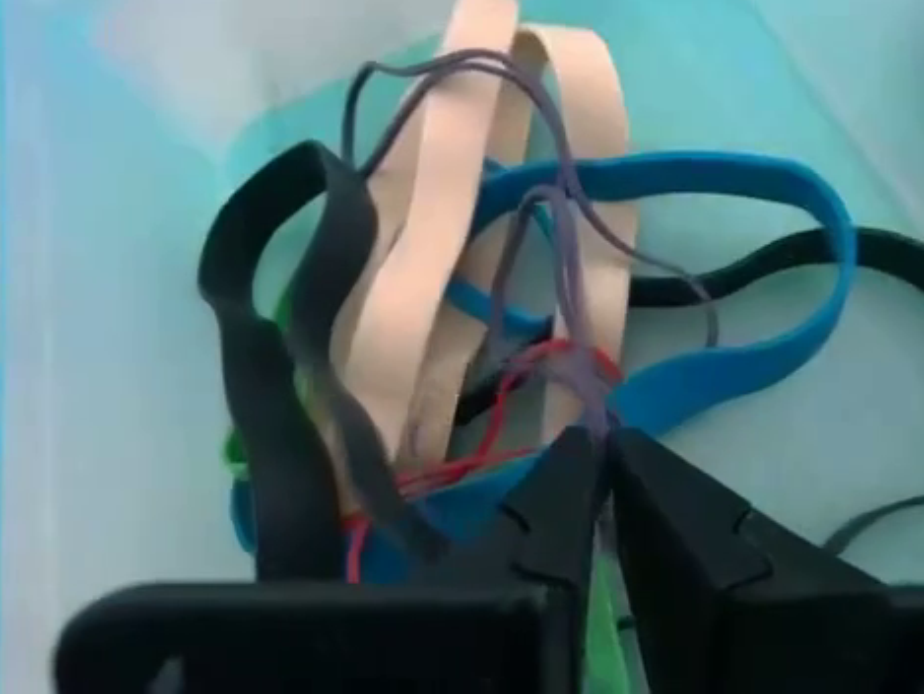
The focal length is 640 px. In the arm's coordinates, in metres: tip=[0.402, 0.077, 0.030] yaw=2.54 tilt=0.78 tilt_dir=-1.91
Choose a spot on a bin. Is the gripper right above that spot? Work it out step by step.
Bin: at (493, 359)
Going straight down, the gripper lands at: (627, 489)
Offset right in the picture ≈ -0.030 m
Offset up in the picture ≈ 0.029 m
Picture right, in the arm's axes = (cos(yaw), sin(yaw)) = (cos(2.54), sin(2.54)) = (-0.824, 0.566)
Picture up, in the arm's axes = (-sin(yaw), cos(yaw)) = (-0.566, -0.824)
Move = offset right × picture right + offset up × picture up = -0.030 × (-0.824, 0.566) + 0.029 × (-0.566, -0.824) = (0.008, -0.041) m
New position = tip + move = (0.402, 0.077) + (0.008, -0.041) = (0.410, 0.036) m
Distance to move = √(0.008² + (-0.041)²) = 0.042 m
Lined up (within 0.02 m)? 0.042 ≥ 0.02, so no
